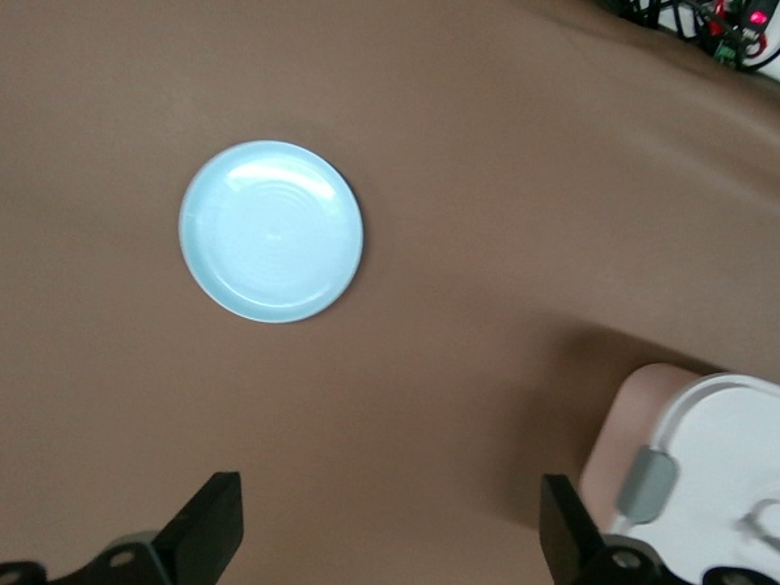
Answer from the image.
**Should you shift left or right to be lined up with the blue plate near [271, 230]?**
Left

**To have my jaws aim straight at the blue plate near [271, 230], which way in my camera view: up or down?**
Up

**remaining fingertip advance to the blue plate near [271, 230]? Round it.**
38 centimetres

